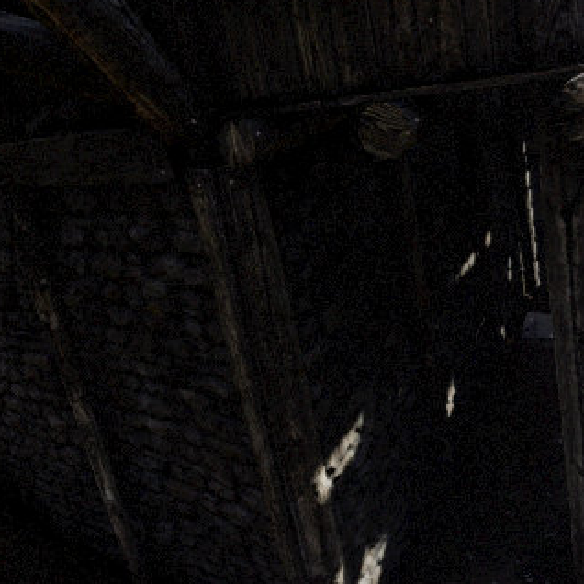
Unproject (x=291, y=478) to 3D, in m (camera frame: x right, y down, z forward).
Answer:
(-0.04, 1.53, 4.87)

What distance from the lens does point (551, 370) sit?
922cm

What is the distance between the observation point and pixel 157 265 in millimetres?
4637

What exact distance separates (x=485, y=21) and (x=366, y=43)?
0.63 metres

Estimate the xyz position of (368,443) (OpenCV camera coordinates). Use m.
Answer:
(0.70, 1.47, 5.83)

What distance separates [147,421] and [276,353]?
6.30 feet

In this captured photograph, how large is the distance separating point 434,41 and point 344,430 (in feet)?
11.3

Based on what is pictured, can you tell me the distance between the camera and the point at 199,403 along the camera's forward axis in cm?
505

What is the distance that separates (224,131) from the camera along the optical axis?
12.5 feet

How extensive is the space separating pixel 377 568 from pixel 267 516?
1644 millimetres

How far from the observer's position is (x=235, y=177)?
3.97m

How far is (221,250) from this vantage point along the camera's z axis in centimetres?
415

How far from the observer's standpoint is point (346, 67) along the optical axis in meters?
3.44

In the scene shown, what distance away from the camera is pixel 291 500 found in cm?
495

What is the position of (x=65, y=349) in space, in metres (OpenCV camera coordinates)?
(-2.33, 0.59, 5.80)

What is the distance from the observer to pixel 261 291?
427 cm
